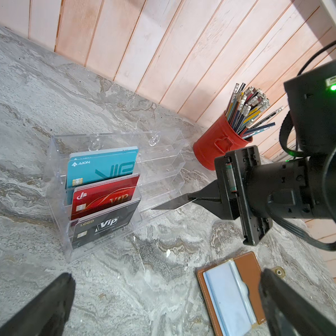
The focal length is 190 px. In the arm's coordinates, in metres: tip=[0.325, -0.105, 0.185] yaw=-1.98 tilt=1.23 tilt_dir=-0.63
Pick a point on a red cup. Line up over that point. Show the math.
Red cup: pixel (219, 146)
Spot straight below the gripper: (80, 317)
Error right in the picture ≈ 0.220 m
Error up in the picture ≈ 0.313 m
Picture right, in the arm's axes = (cos(yaw), sin(yaw)) = (cos(-1.98), sin(-1.98)) = (-0.398, -0.917)
Picture up, in the arm's axes = (-sin(yaw), cos(yaw)) = (0.917, -0.398)
Move = error right · picture right + error up · picture up = 0.220 · (-0.398, -0.917) + 0.313 · (0.917, -0.398) = (0.199, -0.326) m
New position = tip + move = (0.325, -0.105) + (0.199, -0.326) = (0.524, -0.431) m
Distance to move = √(0.199² + (-0.326)²) = 0.382 m
Lined up before moving (within 0.02 m)? 0.382 ≥ 0.02, so no
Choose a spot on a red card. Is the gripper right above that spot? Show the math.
Red card: pixel (105, 195)
Spot straight below the gripper: (80, 317)
Error right in the picture ≈ -0.014 m (measured parallel to the ground, though from here the point appears right of the landing spot)
Error up in the picture ≈ 0.107 m
Picture right, in the arm's axes = (cos(yaw), sin(yaw)) = (cos(-1.98), sin(-1.98)) = (-0.398, -0.917)
Picture up, in the arm's axes = (-sin(yaw), cos(yaw)) = (0.917, -0.398)
Move = error right · picture right + error up · picture up = -0.014 · (-0.398, -0.917) + 0.107 · (0.917, -0.398) = (0.104, -0.030) m
New position = tip + move = (0.325, -0.105) + (0.104, -0.030) = (0.429, -0.135) m
Distance to move = √(0.104² + (-0.030)²) = 0.108 m
Lined up (within 0.02 m)? 0.108 ≥ 0.02, so no
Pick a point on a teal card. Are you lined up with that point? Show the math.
Teal card: pixel (102, 166)
Spot straight below the gripper: (80, 317)
Error right in the picture ≈ -0.029 m (measured parallel to the ground, though from here the point appears right of the landing spot)
Error up in the picture ≈ 0.125 m
Picture right, in the arm's axes = (cos(yaw), sin(yaw)) = (cos(-1.98), sin(-1.98)) = (-0.398, -0.917)
Picture up, in the arm's axes = (-sin(yaw), cos(yaw)) = (0.917, -0.398)
Move = error right · picture right + error up · picture up = -0.029 · (-0.398, -0.917) + 0.125 · (0.917, -0.398) = (0.126, -0.023) m
New position = tip + move = (0.325, -0.105) + (0.126, -0.023) = (0.451, -0.128) m
Distance to move = √(0.126² + (-0.023)²) = 0.128 m
Lined up (within 0.02 m)? 0.128 ≥ 0.02, so no
